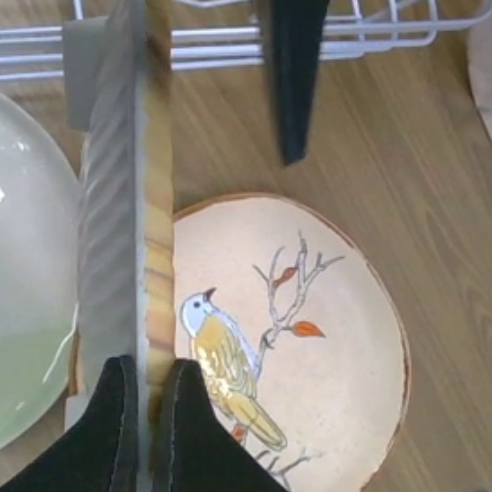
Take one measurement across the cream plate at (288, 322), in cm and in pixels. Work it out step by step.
Real span ≈ 18.4 cm
Edge pixels: (205, 203), (376, 467)
Span in pixels = sqrt((376 - 205)^2 + (467 - 203)^2) = 315 px
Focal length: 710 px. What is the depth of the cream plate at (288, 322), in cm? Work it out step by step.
Distance from the camera = focal length * real span / span in pixels = 710 * 18.4 / 315 = 41.5 cm
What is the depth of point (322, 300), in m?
0.420
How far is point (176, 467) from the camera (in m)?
0.088
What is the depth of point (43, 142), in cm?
37.6
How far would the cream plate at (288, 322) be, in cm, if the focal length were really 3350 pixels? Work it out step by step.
Distance from the camera = focal length * real span / span in pixels = 3350 * 18.4 / 315 = 195.7 cm
